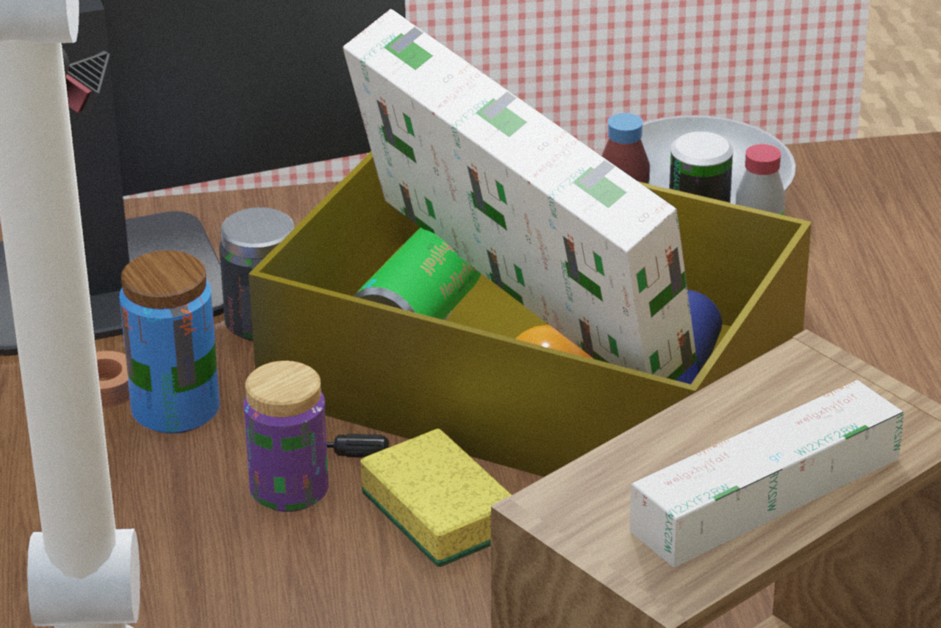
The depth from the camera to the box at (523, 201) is 1.92 m.
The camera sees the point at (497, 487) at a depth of 1.95 m.
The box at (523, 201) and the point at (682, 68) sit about 0.85 m from each other.
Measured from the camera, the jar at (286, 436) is 1.94 m away.
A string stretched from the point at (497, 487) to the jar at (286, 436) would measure 0.16 m.
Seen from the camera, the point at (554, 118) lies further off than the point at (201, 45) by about 0.58 m.
